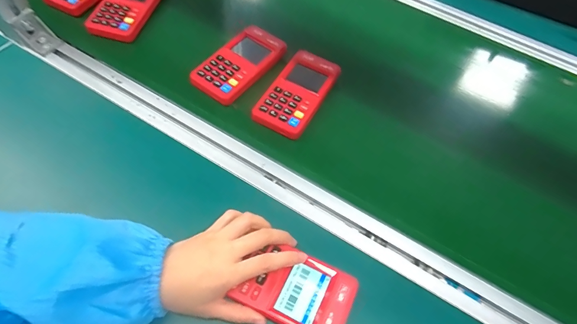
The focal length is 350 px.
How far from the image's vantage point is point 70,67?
0.489 metres

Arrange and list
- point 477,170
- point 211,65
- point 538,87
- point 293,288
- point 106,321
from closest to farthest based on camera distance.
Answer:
point 106,321 → point 293,288 → point 211,65 → point 538,87 → point 477,170

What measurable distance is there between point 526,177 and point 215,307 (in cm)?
55.1

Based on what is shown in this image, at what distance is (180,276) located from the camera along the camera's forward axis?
31.2cm

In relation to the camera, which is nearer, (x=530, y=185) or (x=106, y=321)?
(x=106, y=321)

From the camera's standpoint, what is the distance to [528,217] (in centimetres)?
58.2

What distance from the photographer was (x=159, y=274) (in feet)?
1.015

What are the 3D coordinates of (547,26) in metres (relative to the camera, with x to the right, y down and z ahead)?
(0.447, -0.233, 0.608)

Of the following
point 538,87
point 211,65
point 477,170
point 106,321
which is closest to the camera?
point 106,321

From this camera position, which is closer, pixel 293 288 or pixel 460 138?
pixel 293 288

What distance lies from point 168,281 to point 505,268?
1.727ft

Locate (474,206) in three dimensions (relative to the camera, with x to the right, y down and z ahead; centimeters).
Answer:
(33.1, 8.0, 62.7)

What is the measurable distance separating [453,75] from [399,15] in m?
0.142

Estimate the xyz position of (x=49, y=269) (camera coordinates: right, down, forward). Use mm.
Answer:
(-187, 85, 276)

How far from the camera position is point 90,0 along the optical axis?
0.546 metres

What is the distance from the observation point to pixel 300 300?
1.092ft

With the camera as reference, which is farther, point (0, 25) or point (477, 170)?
point (477, 170)

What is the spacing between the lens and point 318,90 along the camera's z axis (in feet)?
1.568

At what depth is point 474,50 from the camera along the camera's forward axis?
597 millimetres

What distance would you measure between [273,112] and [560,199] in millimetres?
483

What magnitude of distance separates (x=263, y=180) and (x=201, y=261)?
0.470 ft

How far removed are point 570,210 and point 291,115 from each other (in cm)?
46.7

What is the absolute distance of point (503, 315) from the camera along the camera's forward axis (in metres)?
0.361
